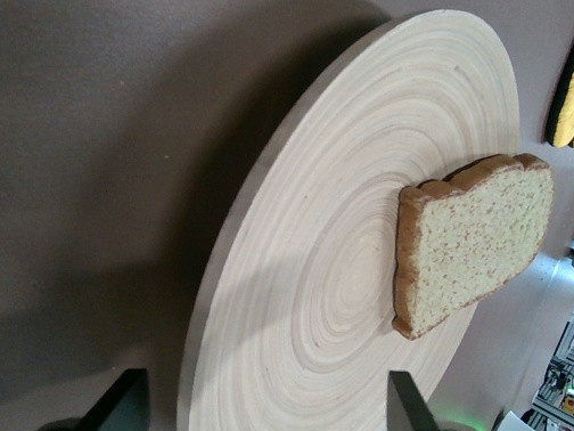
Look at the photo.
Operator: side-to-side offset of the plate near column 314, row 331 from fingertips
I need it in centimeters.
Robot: right 2.2 cm
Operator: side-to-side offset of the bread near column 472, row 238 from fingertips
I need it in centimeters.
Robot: right 13.5 cm
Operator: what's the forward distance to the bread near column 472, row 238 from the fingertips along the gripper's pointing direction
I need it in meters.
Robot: 0.152 m
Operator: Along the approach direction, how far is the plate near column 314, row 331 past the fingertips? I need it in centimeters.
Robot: 9.4 cm
